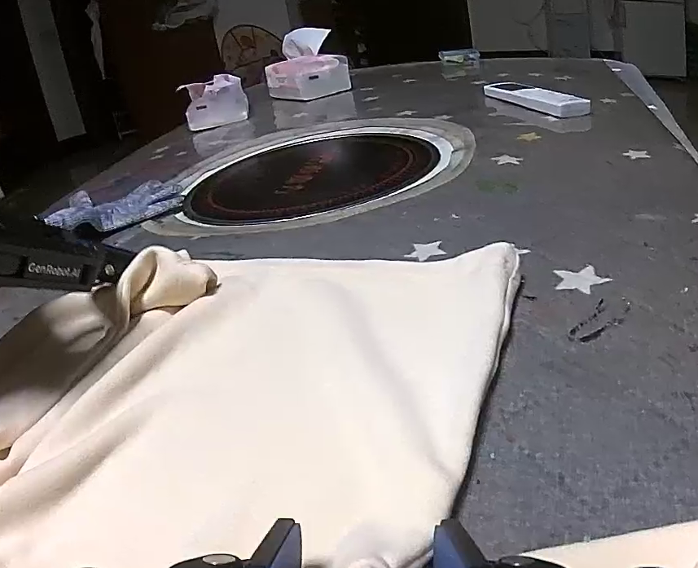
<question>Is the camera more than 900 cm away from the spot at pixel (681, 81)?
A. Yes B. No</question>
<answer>B.</answer>
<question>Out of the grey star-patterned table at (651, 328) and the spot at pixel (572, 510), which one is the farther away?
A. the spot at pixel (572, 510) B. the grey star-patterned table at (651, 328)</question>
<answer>B.</answer>
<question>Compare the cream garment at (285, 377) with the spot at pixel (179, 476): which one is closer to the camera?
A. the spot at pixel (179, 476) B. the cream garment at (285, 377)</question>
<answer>A.</answer>
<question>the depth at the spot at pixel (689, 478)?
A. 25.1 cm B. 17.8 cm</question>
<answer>B.</answer>
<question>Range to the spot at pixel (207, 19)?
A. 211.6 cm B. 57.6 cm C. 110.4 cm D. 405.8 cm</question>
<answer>D.</answer>
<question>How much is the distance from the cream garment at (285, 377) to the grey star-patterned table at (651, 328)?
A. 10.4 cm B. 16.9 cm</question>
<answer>B.</answer>
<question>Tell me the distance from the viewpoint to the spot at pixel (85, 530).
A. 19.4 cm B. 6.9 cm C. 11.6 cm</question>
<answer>A.</answer>
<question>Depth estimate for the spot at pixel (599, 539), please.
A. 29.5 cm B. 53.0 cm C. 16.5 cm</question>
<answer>C.</answer>
